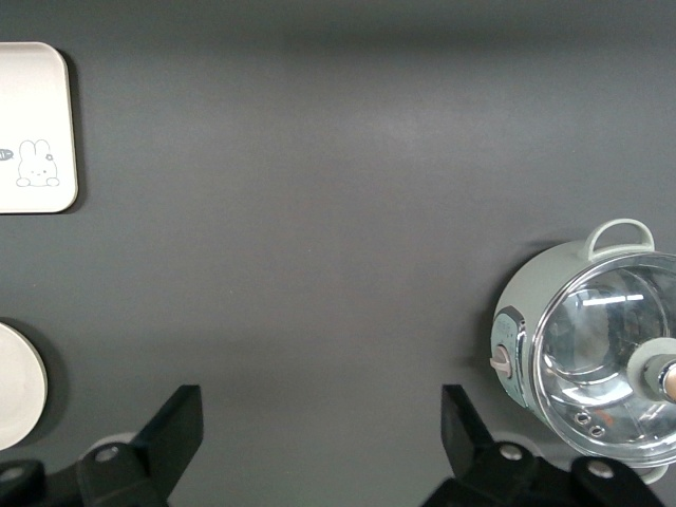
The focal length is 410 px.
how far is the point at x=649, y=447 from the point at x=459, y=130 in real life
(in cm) 44.1 cm
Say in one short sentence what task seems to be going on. The gripper is open over a grey surface with kitchen items, perhaps about to handle one, but no clear task is under way yet.
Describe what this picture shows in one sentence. Two black gripper parts reach in from the bottom over a grey surface, with a pale electric pot with a glass lid on the right and a white rabbit-printed tray and a round white item on the left.
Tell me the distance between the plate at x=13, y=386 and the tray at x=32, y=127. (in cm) 37.3 cm
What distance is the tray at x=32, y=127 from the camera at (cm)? 55.4 cm
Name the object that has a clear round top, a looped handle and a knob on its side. A small electric cooking pot
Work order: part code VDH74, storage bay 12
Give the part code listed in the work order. VDH74
